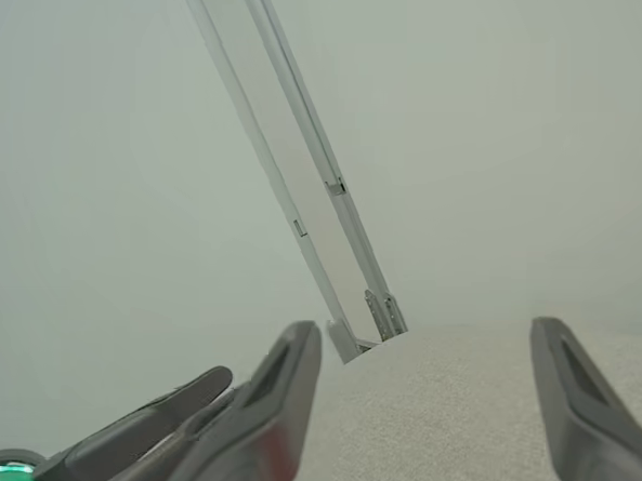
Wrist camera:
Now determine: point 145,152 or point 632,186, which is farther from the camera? It's point 145,152.
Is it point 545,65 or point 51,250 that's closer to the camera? Point 545,65 is nearer.
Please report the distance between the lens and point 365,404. It's roughly 47.0 cm from the lens.
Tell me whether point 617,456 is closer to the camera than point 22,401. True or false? true
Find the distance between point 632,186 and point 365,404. Approximately 42.8 cm.
